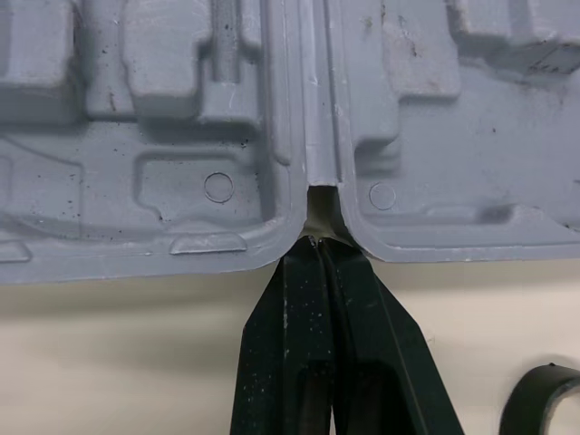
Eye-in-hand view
the depth at pixel (265, 235)? Measure in cm.

Roughly 7.9 centimeters from the viewpoint.

distance camera pixel (141, 270)
Measure in cm.

Maybe 7.3 centimeters.

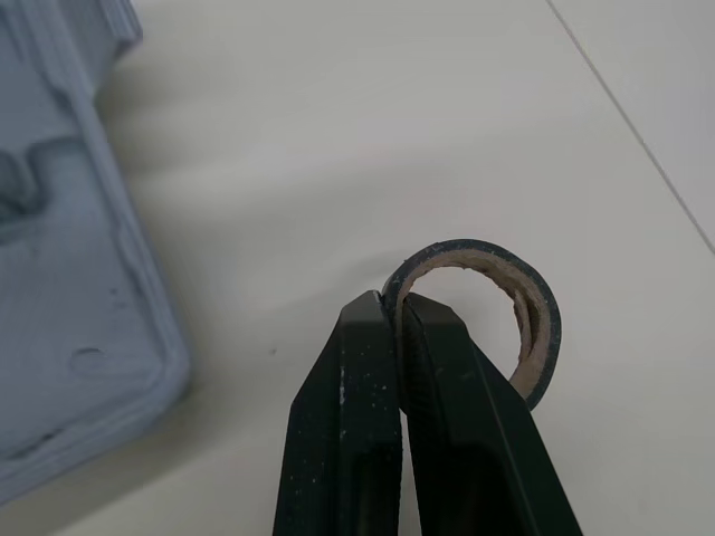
the depth at pixel (429, 268)? Measure in cm.

Roughly 9.7 centimeters from the viewpoint.

distance camera the dark tape roll near (469, 249)
Measure in cm.

Maybe 9.3 centimeters.

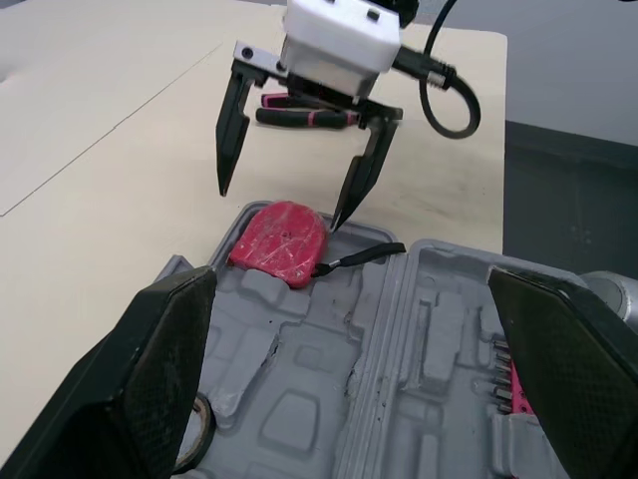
the depth at pixel (392, 27)? Measure in cm.

Roughly 16.7 centimeters from the viewpoint.

distance camera the pliers near (310, 114)
Measure in cm.

Maybe 40.4 centimeters.

